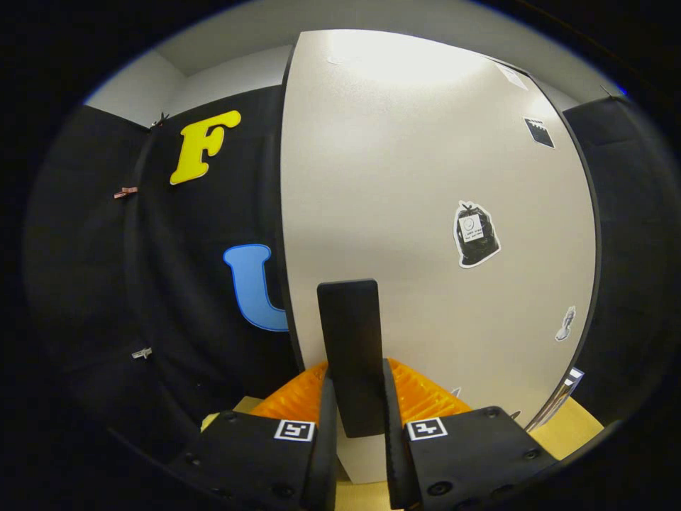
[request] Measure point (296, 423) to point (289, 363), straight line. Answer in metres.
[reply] roughly 0.673 meters
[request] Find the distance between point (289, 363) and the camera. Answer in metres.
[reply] roughly 0.641 meters
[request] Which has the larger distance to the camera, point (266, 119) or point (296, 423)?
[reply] point (266, 119)
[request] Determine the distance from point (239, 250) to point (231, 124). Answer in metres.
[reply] roughly 0.522 meters
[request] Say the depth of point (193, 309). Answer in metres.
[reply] roughly 0.640 meters
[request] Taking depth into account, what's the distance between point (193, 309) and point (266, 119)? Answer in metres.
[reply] roughly 0.762 meters
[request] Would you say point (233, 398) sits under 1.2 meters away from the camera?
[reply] yes
